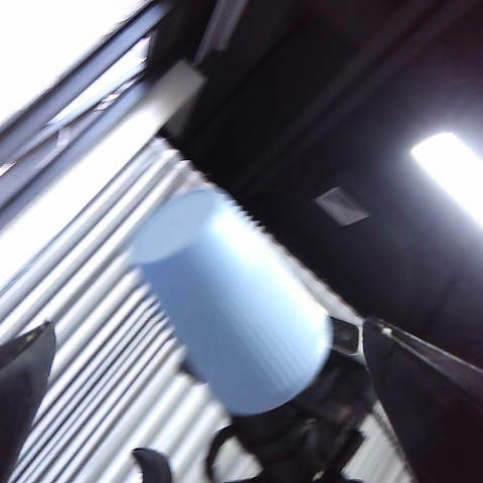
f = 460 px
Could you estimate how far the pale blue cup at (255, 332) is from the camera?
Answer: 231 millimetres.
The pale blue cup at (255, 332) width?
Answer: 75 millimetres.
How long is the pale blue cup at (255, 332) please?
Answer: 130 millimetres.
